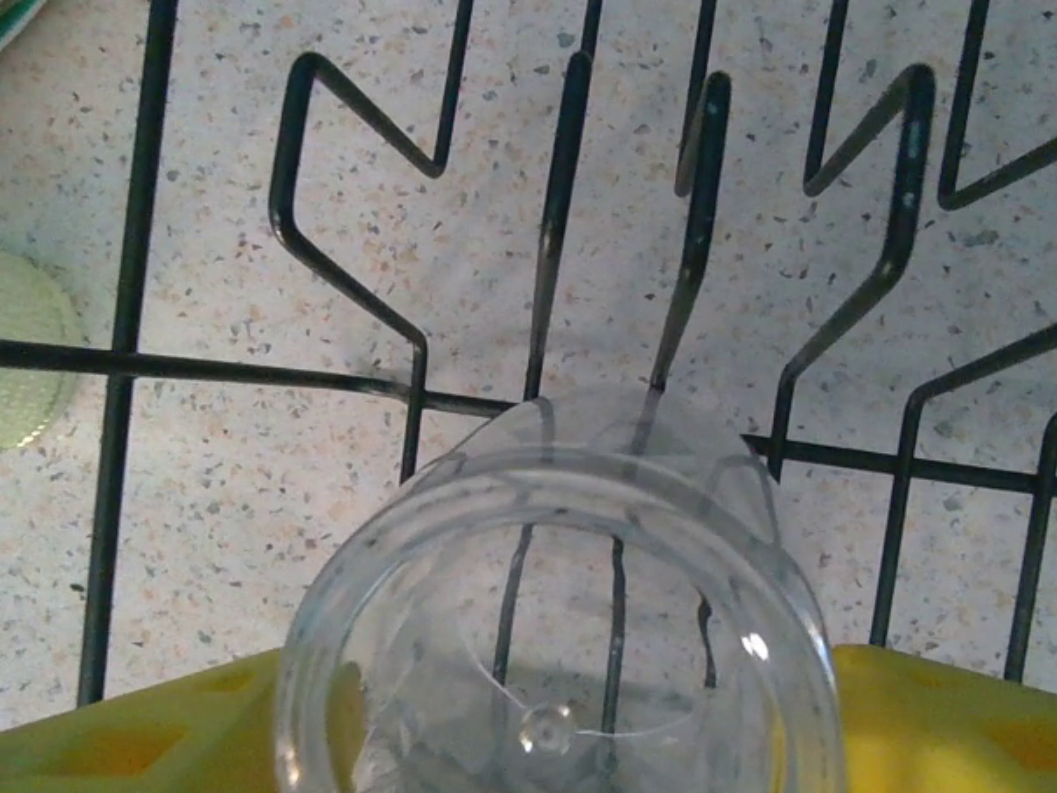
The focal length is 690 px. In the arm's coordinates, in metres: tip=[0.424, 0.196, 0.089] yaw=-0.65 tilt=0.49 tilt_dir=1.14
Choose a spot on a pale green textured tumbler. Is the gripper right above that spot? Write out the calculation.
Pale green textured tumbler: pixel (37, 310)
Going straight down, the gripper lands at: (608, 574)
Error right in the picture ≈ -0.150 m
Error up in the picture ≈ 0.069 m
Picture right, in the arm's axes = (cos(yaw), sin(yaw)) = (cos(-0.65), sin(-0.65)) = (0.796, -0.605)
Picture up, in the arm's axes = (-sin(yaw), cos(yaw)) = (0.605, 0.796)
Move = error right × picture right + error up × picture up = -0.150 × (0.796, -0.605) + 0.069 × (0.605, 0.796) = (-0.078, 0.146) m
New position = tip + move = (0.424, 0.196) + (-0.078, 0.146) = (0.346, 0.342) m
Distance to move = √((-0.078)² + 0.146²) = 0.166 m
Lined up (within 0.02 m)? 0.166 ≥ 0.02, so no
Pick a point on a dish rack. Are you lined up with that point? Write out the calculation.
Dish rack: pixel (907, 97)
Going straight down, the gripper lands at: (608, 574)
Error right in the picture ≈ 0.041 m
Error up in the picture ≈ 0.071 m
Picture right, in the arm's axes = (cos(yaw), sin(yaw)) = (cos(-0.65), sin(-0.65)) = (0.796, -0.605)
Picture up, in the arm's axes = (-sin(yaw), cos(yaw)) = (0.605, 0.796)
Move = error right × picture right + error up × picture up = 0.041 × (0.796, -0.605) + 0.071 × (0.605, 0.796) = (0.076, 0.032) m
New position = tip + move = (0.424, 0.196) + (0.076, 0.032) = (0.500, 0.228) m
Distance to move = √(0.076² + 0.032²) = 0.082 m
Lined up (within 0.02 m)? 0.082 ≥ 0.02, so no
